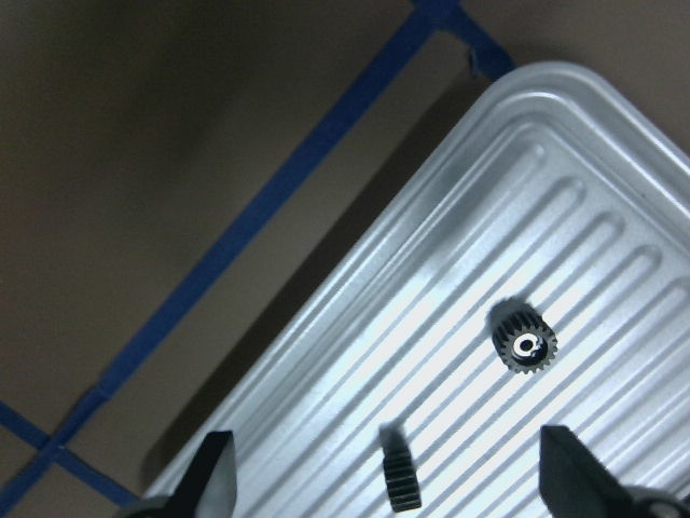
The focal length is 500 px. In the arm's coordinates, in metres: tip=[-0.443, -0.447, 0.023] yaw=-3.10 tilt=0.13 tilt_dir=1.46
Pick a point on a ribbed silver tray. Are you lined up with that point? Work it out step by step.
Ribbed silver tray: at (356, 357)
Going straight down, the gripper lands at: (378, 371)
Error right in the image: about -0.009 m
Error up in the image: about 0.006 m
Image right, in the arm's axes = (cos(yaw), sin(yaw)) = (cos(-3.10), sin(-3.10)) = (-0.999, -0.042)
Image up, in the arm's axes = (-sin(yaw), cos(yaw)) = (0.042, -0.999)
Move = error right * image right + error up * image up = -0.009 * (-0.999, -0.042) + 0.006 * (0.042, -0.999) = (0.009, -0.006) m
Goal = tip + move = (-0.443, -0.447) + (0.009, -0.006) = (-0.434, -0.453) m
Length of the move = sqrt(0.009^2 + (-0.006)^2) = 0.011 m
Lined up (within 0.02 m)? 0.011 < 0.02, so yes
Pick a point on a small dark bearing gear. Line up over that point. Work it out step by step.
Small dark bearing gear: at (523, 345)
Going straight down, the gripper lands at: (378, 371)
Error right in the image: about 0.057 m
Error up in the image: about 0.014 m
Image right, in the arm's axes = (cos(yaw), sin(yaw)) = (cos(-3.10), sin(-3.10)) = (-0.999, -0.042)
Image up, in the arm's axes = (-sin(yaw), cos(yaw)) = (0.042, -0.999)
Move = error right * image right + error up * image up = 0.057 * (-0.999, -0.042) + 0.014 * (0.042, -0.999) = (-0.056, -0.016) m
Goal = tip + move = (-0.443, -0.447) + (-0.056, -0.016) = (-0.499, -0.463) m
Length of the move = sqrt((-0.056)^2 + (-0.016)^2) = 0.058 m
Lined up before moving (within 0.02 m)? 0.058 >= 0.02, so no
